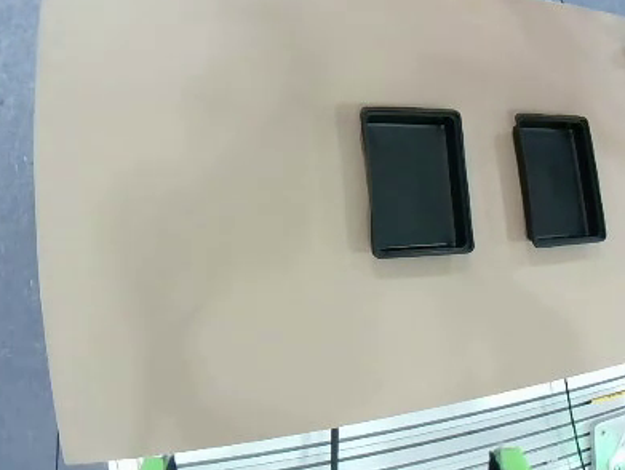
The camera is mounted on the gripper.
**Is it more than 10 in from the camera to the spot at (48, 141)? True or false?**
True.

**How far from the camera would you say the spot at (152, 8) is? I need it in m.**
0.680 m.

